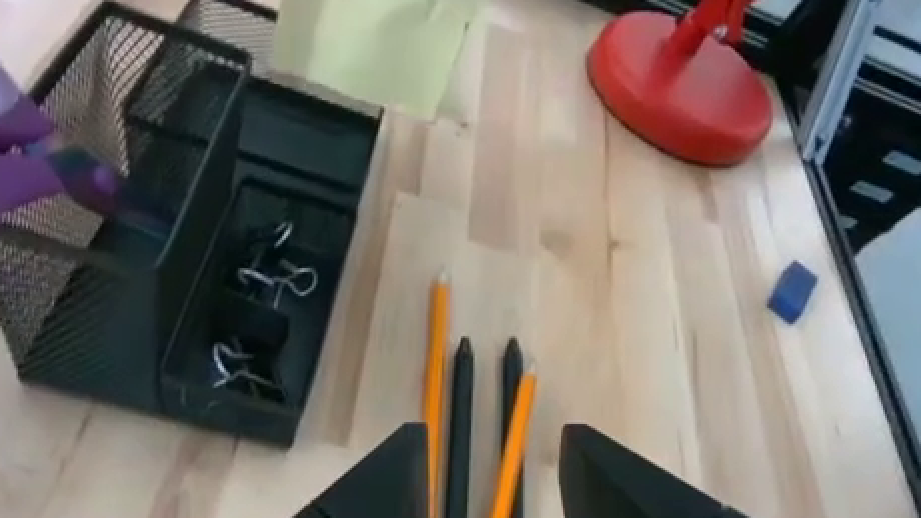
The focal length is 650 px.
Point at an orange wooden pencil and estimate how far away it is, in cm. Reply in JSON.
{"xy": [516, 449], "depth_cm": 28.4}
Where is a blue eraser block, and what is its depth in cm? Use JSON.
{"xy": [796, 285], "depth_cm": 41.7}
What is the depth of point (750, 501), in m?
0.33
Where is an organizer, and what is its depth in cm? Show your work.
Pixel: (138, 91)
Endpoints: (46, 385), (163, 22)
Size in pixels = sqrt((163 - 46)^2 + (385 - 22)^2) = 381 px
True size ≈ 14.0 cm
Distance from the camera = focal length * true size / size in pixels = 650 * 14.0 / 381 = 23.9 cm
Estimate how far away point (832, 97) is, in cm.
53.1
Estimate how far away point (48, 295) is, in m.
0.20
